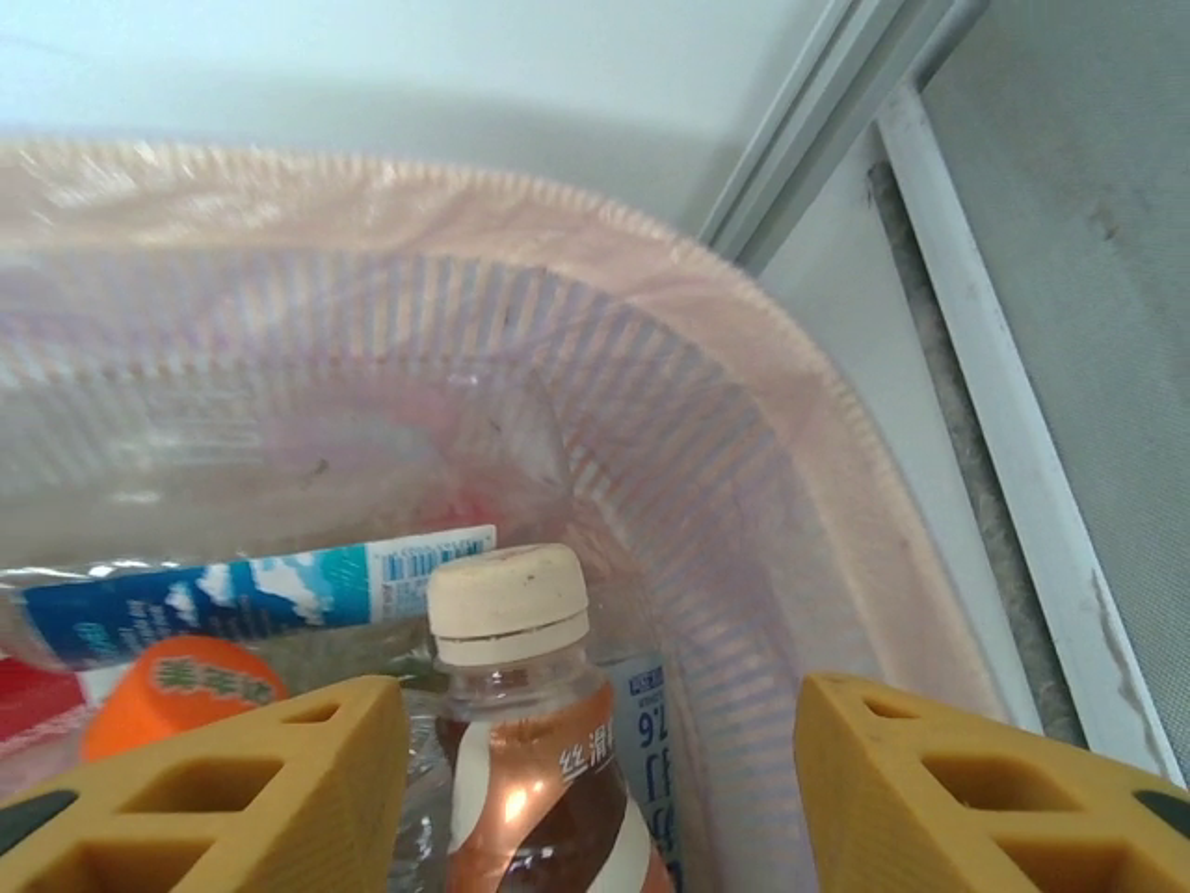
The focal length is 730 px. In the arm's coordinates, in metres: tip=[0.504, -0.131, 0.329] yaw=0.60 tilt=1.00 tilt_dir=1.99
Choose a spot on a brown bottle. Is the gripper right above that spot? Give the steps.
Brown bottle: pixel (530, 763)
Where the gripper would land: (528, 757)
Error right in the image: about 0.000 m
Error up in the image: about -0.001 m
Image right, in the arm's axes = (cos(yaw), sin(yaw)) = (cos(0.60), sin(0.60)) = (0.825, 0.565)
Image up, in the arm's axes = (-sin(yaw), cos(yaw)) = (-0.565, 0.825)
Move = error right * image right + error up * image up = 0.000 * (0.825, 0.565) + (-0.001) * (-0.565, 0.825) = (0.001, -0.001) m
New position = tip + move = (0.504, -0.131) + (0.001, -0.001) = (0.505, -0.132) m
Length of the move = sqrt(0.001^2 + (-0.001)^2) = 0.001 m
Lined up (within 0.02 m)? 0.001 < 0.02, so yes
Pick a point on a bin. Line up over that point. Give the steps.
Bin: pixel (781, 503)
Where the gripper would land: (528, 757)
Error right in the image: about 0.046 m
Error up in the image: about 0.046 m
Image right, in the arm's axes = (cos(yaw), sin(yaw)) = (cos(0.60), sin(0.60)) = (0.825, 0.565)
Image up, in the arm's axes = (-sin(yaw), cos(yaw)) = (-0.565, 0.825)
Move = error right * image right + error up * image up = 0.046 * (0.825, 0.565) + 0.046 * (-0.565, 0.825) = (0.012, 0.064) m
New position = tip + move = (0.504, -0.131) + (0.012, 0.064) = (0.516, -0.067) m
Length of the move = sqrt(0.012^2 + 0.064^2) = 0.065 m
Lined up before moving (within 0.02 m)? 0.065 >= 0.02, so no
